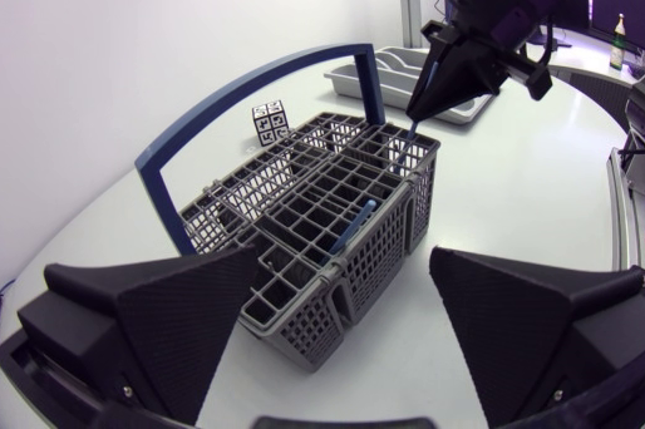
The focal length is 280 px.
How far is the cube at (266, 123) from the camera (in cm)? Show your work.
True size ≈ 5.8 cm
Edge pixels: (256, 127), (286, 118)
Size in the image = √((286 - 256)² + (127 - 118)²) = 31 px
Distance = focal length × true size / size in the image = 280 × 5.8 / 31 = 52.4 cm
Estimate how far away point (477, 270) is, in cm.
7.3
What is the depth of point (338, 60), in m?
0.909
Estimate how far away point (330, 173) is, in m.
0.240
